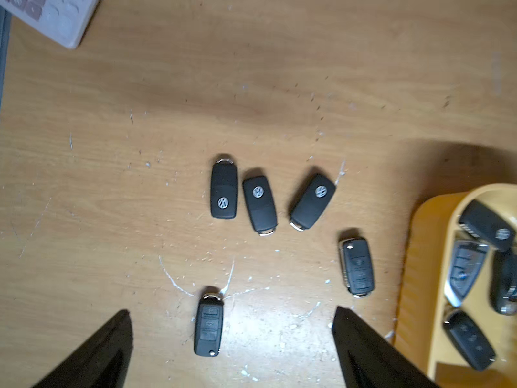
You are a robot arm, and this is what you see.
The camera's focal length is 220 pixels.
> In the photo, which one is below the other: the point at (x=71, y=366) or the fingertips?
The point at (x=71, y=366) appears below the fingertips in the photo.
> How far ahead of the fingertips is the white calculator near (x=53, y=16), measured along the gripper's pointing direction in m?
Roughly 0.27 metres ahead of the tips.
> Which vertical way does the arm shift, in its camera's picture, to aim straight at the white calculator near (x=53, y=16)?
Up in the wrist-cam view.
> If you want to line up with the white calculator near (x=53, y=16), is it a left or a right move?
The white calculator near (x=53, y=16)? left.
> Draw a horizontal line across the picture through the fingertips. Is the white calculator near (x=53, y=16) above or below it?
The white calculator near (x=53, y=16) appears above the fingertips in the picture.
